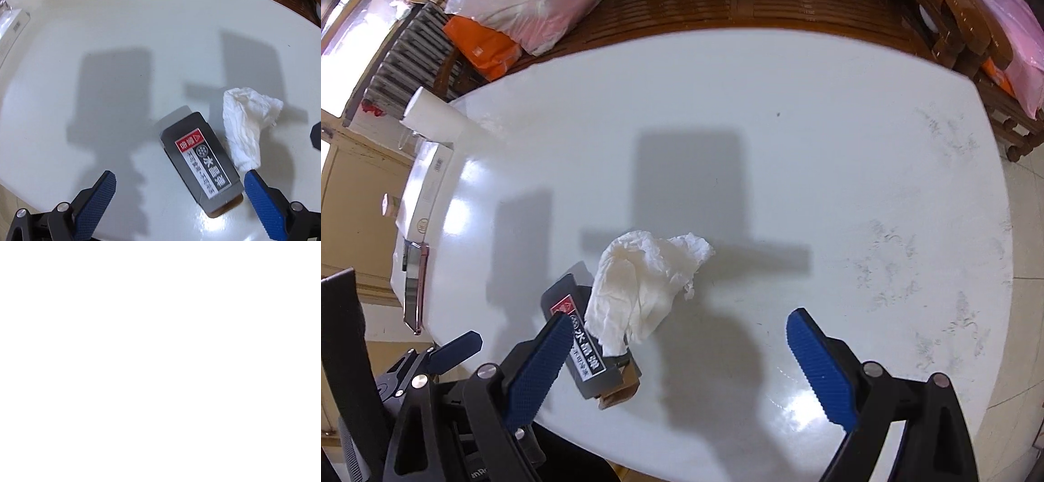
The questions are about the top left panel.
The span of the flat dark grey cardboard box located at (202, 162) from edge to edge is 0.052 metres.
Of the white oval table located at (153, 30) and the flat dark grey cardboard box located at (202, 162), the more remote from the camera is the white oval table.
